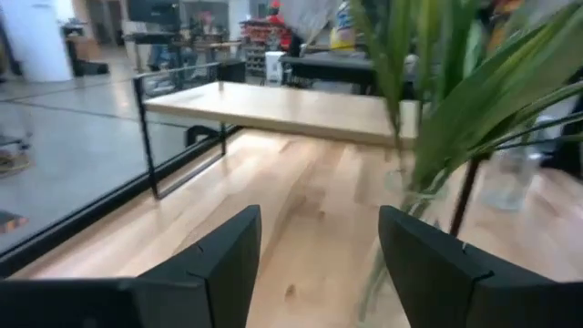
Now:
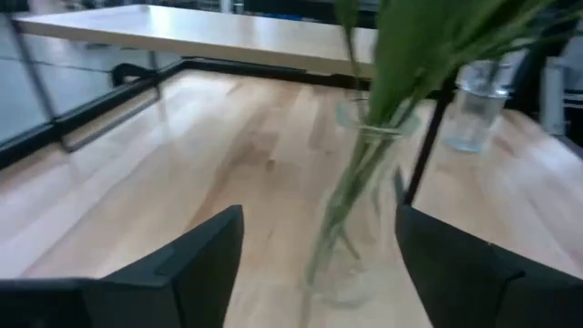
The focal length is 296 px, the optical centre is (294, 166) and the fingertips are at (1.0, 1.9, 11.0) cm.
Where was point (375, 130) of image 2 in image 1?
[416, 196]
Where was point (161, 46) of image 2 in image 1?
[235, 120]
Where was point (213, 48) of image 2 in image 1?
[275, 123]
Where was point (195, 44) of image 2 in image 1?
[261, 120]
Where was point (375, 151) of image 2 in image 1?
[416, 211]
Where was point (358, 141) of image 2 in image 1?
[402, 204]
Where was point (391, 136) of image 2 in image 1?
[428, 200]
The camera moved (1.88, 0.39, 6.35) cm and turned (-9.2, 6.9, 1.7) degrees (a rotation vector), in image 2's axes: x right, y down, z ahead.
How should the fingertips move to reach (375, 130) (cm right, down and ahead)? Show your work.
In image 1: (416, 196)
Lens distortion: small
With the camera's turn undone = (416, 196) rotated by (9.2, -6.9, -1.7) degrees = (376, 145)
Parallax in y = 145 - 130 = 15 px
Pixels from centre = 145 - 166 = -21 px
Depth = (focal length * move down - pixels from centre * move ahead) / parallax = (296 * 0.39 - (-21) * 6.35) / 15 = (115.44 - (-133.35)) / 15 = 248.79 / 15 = 16.6 cm
Right of the camera = (x - centre x) * depth / focal length = (375 - 294) * 16.6 / 296 = 4.5 cm
Down from the camera = (y - centre y) * depth / focal length = (130 - 166) * 16.6 / 296 = -2.0 cm
From the fingertips = (right, down, depth) - fingertips = (4.5, -2.0, 16.6) - (1.0, 1.9, 11.0) = (3.5, -3.9, 5.6) cm
If I closed now, would that point be between the fingertips? no
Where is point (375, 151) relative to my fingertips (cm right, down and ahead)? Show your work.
In image 1: (416, 211)
Lens distortion: small
With the camera's turn undone = (416, 211) rotated by (9.2, -6.9, -1.7) degrees = (376, 159)
Parallax in y = 159 - 151 = 8 px, too small to triangulate
Estimated depth: about 16.2 cm
Right of the camera = (x - centre x) * depth / focal length = (375 - 294) * 16.2 / 296 = 4.4 cm
Down from the camera = (y - centre y) * depth / focal length = (151 - 166) * 16.2 / 296 = -0.8 cm
From the fingertips = (right, down, depth) - fingertips = (4.4, -0.8, 16.2) - (1.0, 1.9, 11.0) = (3.4, -2.7, 5.2) cm
If I closed now, would that point be between the fingertips? no
